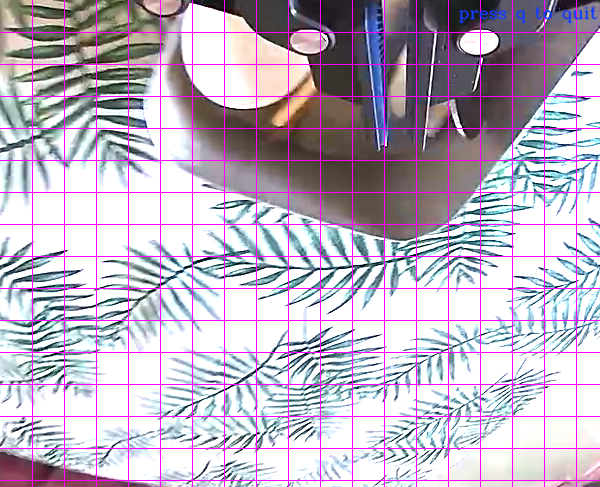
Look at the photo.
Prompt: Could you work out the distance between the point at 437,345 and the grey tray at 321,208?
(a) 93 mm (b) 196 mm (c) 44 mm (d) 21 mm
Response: b

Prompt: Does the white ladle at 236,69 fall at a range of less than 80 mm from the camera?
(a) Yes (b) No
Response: b

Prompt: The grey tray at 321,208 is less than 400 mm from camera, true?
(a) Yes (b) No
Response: a

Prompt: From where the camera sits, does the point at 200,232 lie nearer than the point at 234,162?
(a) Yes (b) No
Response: b

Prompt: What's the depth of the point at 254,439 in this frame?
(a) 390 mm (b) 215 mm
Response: a

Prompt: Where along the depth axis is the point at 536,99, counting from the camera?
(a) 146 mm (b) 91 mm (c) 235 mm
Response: a

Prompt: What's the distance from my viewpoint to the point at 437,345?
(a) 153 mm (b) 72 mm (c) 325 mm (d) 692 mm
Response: c

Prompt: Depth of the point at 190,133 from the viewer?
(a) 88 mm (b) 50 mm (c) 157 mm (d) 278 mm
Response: c

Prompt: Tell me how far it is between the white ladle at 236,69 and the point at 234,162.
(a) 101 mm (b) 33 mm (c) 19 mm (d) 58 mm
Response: b

